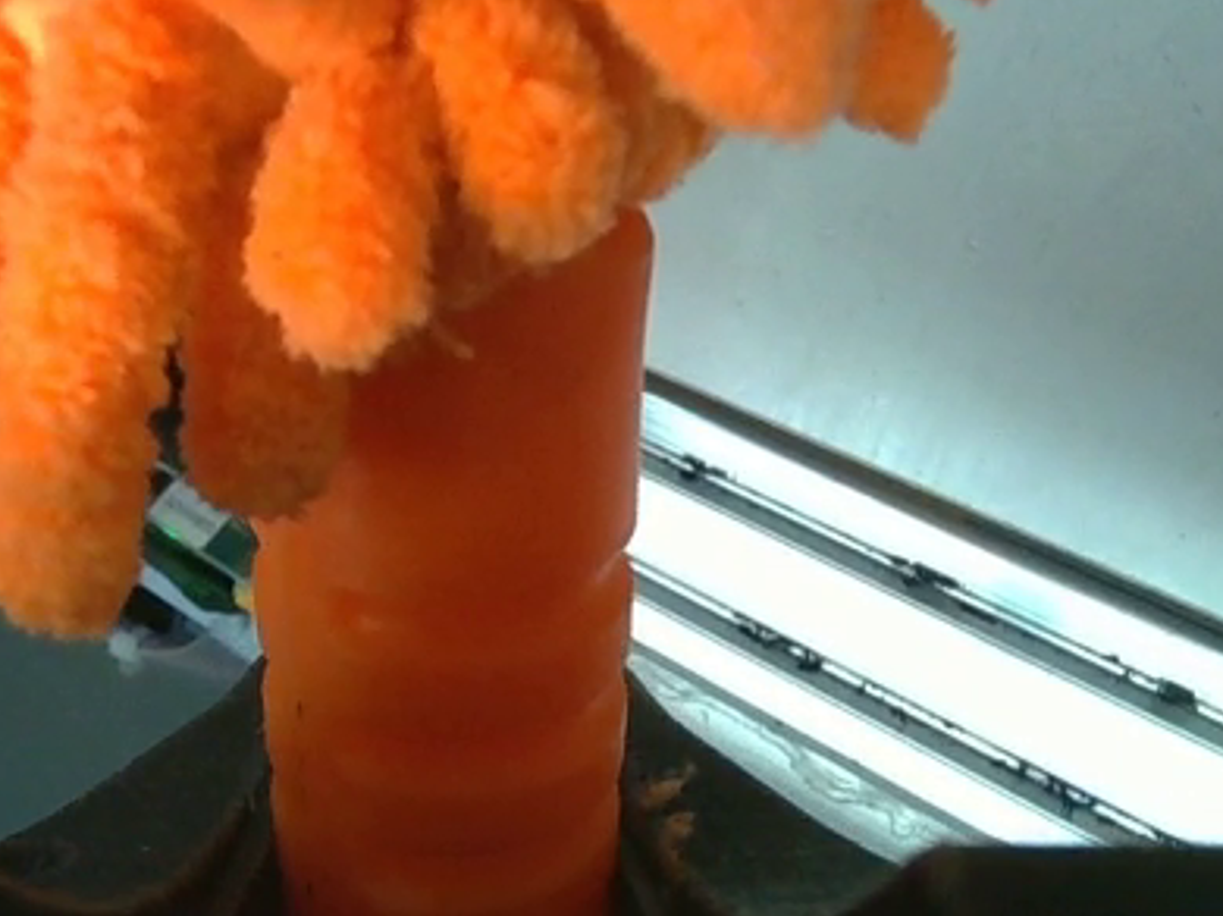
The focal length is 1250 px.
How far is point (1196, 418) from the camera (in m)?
0.241
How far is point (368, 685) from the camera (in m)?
0.079
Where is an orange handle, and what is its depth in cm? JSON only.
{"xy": [446, 600], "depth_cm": 7.6}
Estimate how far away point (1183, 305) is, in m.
0.239
